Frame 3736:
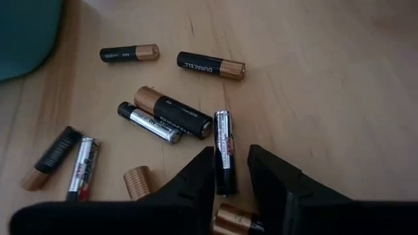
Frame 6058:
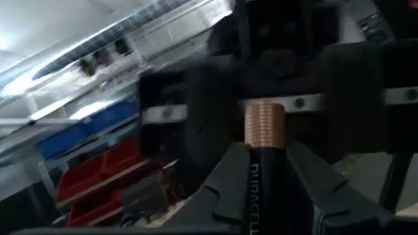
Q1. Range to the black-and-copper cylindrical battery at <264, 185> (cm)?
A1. 9.7 centimeters.

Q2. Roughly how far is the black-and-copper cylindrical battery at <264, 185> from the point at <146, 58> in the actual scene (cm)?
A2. 432.2 centimeters.

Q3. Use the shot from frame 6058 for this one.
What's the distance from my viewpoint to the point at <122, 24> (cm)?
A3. 378.8 centimeters.

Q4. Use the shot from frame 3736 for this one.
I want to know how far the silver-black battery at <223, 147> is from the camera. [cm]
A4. 10.4 centimeters.

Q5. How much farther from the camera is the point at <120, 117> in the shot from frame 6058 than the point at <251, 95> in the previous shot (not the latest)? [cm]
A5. 350.0 centimeters.

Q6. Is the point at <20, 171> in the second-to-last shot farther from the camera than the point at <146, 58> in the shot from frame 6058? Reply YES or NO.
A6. NO.

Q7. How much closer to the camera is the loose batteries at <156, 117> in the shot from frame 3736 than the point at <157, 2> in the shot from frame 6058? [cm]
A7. 358.9 centimeters.

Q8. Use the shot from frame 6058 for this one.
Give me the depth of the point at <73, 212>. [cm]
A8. 349.7 centimeters.

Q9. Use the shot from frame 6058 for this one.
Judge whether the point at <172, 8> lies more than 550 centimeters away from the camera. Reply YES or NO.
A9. NO.

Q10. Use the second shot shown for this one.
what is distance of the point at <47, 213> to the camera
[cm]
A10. 389.1 centimeters.

